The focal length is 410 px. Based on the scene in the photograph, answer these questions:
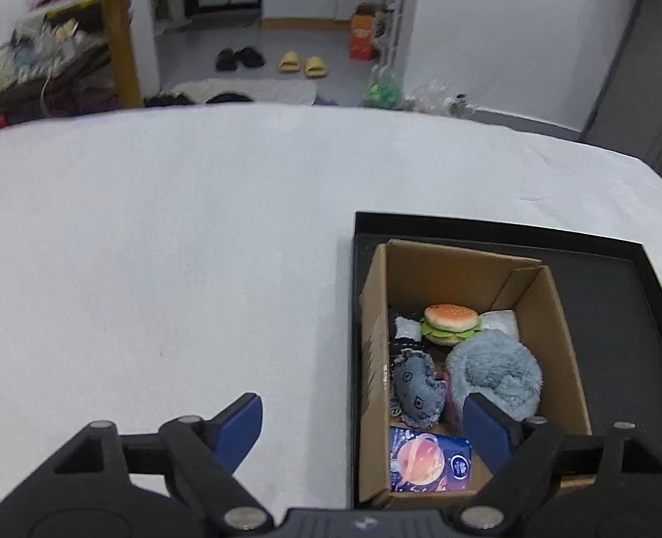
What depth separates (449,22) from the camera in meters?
1.26

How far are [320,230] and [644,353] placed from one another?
1.368ft

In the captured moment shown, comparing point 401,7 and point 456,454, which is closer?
point 456,454

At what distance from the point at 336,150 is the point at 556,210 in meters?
0.34

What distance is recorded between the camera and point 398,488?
0.827 feet

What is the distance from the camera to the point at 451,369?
0.29 meters

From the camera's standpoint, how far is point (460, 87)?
146.7cm

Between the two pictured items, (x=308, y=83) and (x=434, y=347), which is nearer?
(x=434, y=347)

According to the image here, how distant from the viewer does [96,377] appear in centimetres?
33.7

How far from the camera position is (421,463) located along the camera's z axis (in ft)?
0.86

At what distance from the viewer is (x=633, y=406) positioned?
1.054 ft

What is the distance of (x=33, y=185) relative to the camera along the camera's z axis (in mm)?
536

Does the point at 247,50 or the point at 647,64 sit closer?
the point at 647,64

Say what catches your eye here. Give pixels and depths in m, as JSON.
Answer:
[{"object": "fluffy grey-blue soft toy", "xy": [494, 372], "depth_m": 0.277}, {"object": "blue tissue pack", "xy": [429, 459], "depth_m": 0.265}, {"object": "shallow black tray", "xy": [641, 333], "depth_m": 0.381}, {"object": "small grey patterned plush", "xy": [417, 388], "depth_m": 0.296}, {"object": "plush burger", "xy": [449, 321], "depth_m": 0.323}, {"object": "white cloth", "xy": [151, 266], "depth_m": 0.429}]

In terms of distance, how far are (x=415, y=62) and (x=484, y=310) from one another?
134.6 centimetres

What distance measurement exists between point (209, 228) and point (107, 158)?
0.28 meters

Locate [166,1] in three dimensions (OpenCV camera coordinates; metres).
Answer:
(-1.282, -2.040, 2.404)

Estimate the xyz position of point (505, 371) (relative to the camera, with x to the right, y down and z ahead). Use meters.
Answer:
(0.129, 0.075, 0.275)
